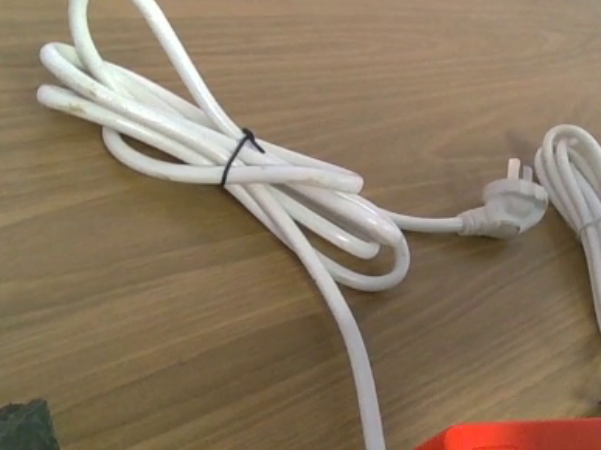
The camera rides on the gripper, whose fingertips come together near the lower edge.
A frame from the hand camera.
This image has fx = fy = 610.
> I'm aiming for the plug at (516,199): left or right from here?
right
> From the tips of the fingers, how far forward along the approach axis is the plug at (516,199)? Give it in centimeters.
about 22.5 cm
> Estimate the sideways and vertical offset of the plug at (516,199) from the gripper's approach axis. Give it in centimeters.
right 9.8 cm, then down 5.7 cm
